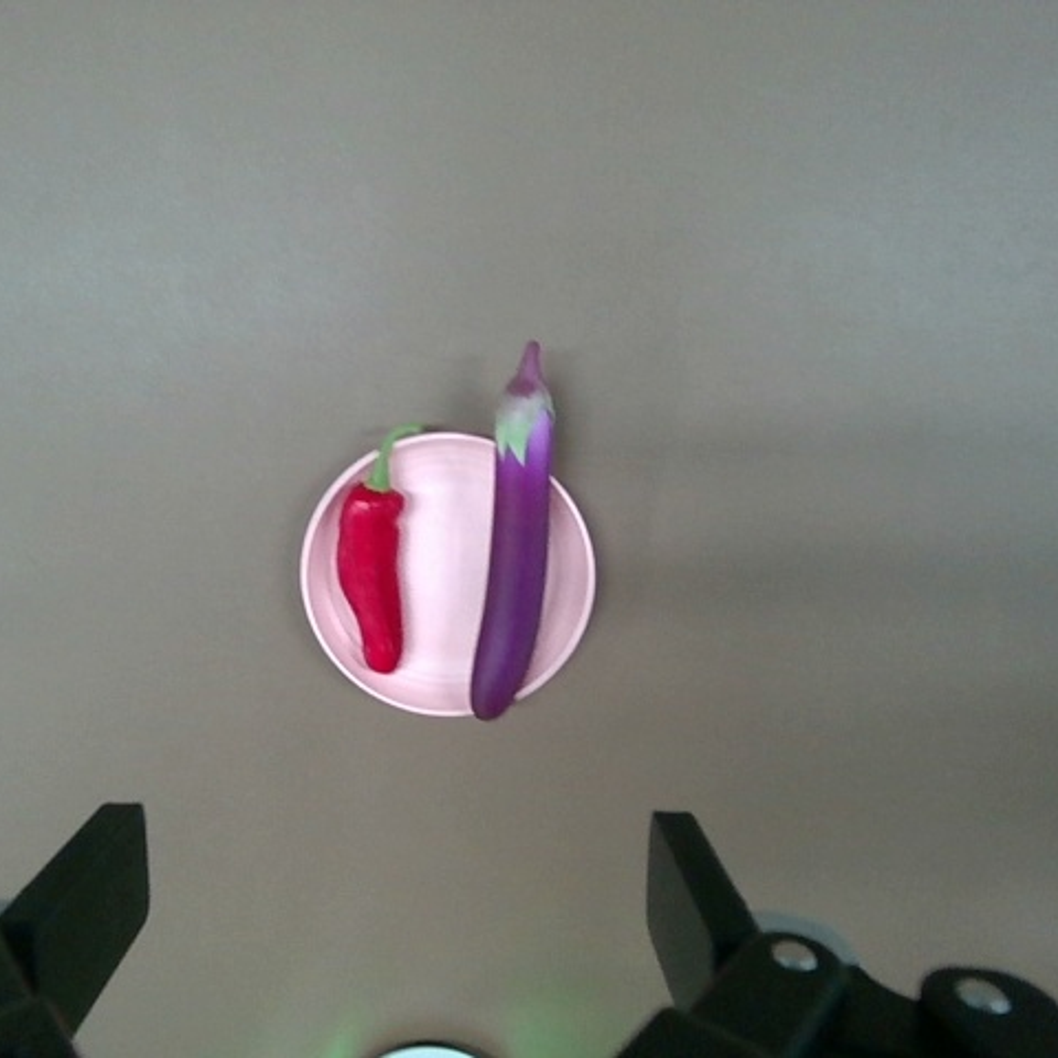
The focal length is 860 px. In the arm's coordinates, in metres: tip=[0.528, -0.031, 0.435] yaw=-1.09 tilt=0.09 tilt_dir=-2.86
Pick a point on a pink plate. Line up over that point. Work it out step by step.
Pink plate: pixel (441, 472)
Going straight down, the gripper lands at: (448, 516)
Gap right in the image ≈ -0.004 m
Gap up in the image ≈ 0.030 m
Image right, in the arm's axes = (cos(yaw), sin(yaw)) = (cos(-1.09), sin(-1.09)) = (0.462, -0.887)
Image up, in the arm's axes = (-sin(yaw), cos(yaw)) = (0.887, 0.462)
Move = gap right × image right + gap up × image up = -0.004 × (0.462, -0.887) + 0.030 × (0.887, 0.462) = (0.025, 0.017) m
Target = tip + move = (0.528, -0.031) + (0.025, 0.017) = (0.553, -0.014) m
Distance to move = √(0.025² + 0.017²) = 0.030 m
Lined up already (within 0.02 m)? 0.030 ≥ 0.02, so no
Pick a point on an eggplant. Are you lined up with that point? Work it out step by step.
Eggplant: pixel (512, 616)
Going straight down, the gripper lands at: (448, 516)
Gap right in the image ≈ 0.041 m
Gap up in the image ≈ -0.056 m
Image right, in the arm's axes = (cos(yaw), sin(yaw)) = (cos(-1.09), sin(-1.09)) = (0.462, -0.887)
Image up, in the arm's axes = (-sin(yaw), cos(yaw)) = (0.887, 0.462)
Move = gap right × image right + gap up × image up = 0.041 × (0.462, -0.887) + (-0.056) × (0.887, 0.462) = (-0.031, -0.062) m
Target = tip + move = (0.528, -0.031) + (-0.031, -0.062) = (0.497, -0.093) m
Distance to move = √((-0.031)² + (-0.062)²) = 0.069 m
Lined up (within 0.02 m)? 0.069 ≥ 0.02, so no
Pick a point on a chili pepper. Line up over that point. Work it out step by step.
Chili pepper: pixel (369, 530)
Going straight down, the gripper lands at: (448, 516)
Gap right in the image ≈ -0.051 m
Gap up in the image ≈ -0.002 m
Image right, in the arm's axes = (cos(yaw), sin(yaw)) = (cos(-1.09), sin(-1.09)) = (0.462, -0.887)
Image up, in the arm's axes = (-sin(yaw), cos(yaw)) = (0.887, 0.462)
Move = gap right × image right + gap up × image up = -0.051 × (0.462, -0.887) + (-0.002) × (0.887, 0.462) = (-0.025, 0.044) m
Target = tip + move = (0.528, -0.031) + (-0.025, 0.044) = (0.503, 0.013) m
Distance to move = √((-0.025)² + 0.044²) = 0.051 m
Lined up already (within 0.02 m)? 0.051 ≥ 0.02, so no
